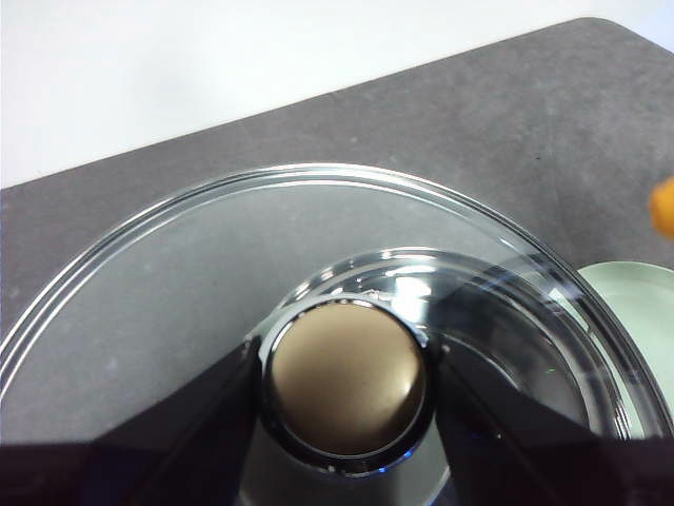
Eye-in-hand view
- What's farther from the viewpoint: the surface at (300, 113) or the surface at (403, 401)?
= surface at (300, 113)
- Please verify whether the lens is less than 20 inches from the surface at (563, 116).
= No
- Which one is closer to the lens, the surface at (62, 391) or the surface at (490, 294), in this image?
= surface at (490, 294)
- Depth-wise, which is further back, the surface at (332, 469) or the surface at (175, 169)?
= surface at (175, 169)
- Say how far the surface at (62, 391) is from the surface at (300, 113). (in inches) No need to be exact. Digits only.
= 20
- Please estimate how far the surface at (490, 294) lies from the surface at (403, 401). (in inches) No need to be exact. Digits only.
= 3
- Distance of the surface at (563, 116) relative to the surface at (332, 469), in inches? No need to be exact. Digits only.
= 30
